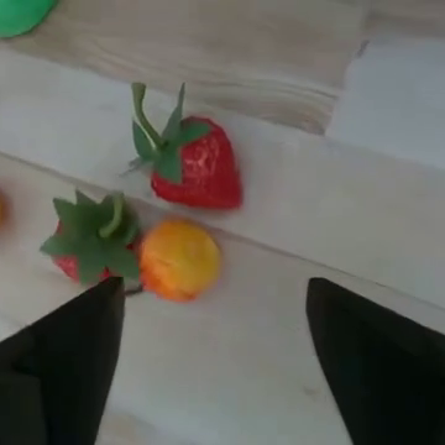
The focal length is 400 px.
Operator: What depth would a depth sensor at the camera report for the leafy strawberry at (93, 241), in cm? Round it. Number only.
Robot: 14
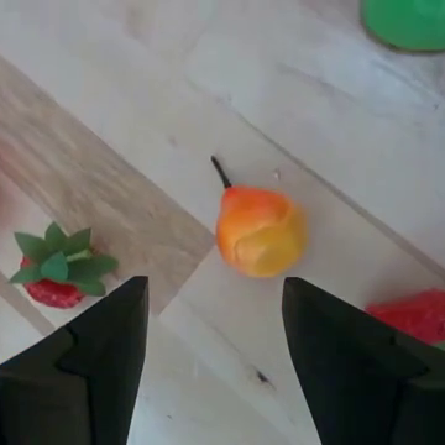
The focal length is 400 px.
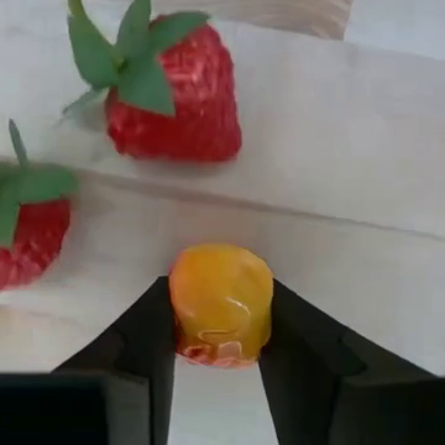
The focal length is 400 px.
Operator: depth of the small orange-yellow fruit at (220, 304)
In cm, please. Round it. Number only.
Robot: 9
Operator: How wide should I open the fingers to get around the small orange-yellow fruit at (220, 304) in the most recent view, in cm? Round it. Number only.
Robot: 2
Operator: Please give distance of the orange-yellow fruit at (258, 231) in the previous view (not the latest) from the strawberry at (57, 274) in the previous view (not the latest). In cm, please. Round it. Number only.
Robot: 8
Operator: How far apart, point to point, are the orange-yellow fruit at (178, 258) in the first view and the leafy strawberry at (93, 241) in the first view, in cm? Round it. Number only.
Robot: 3
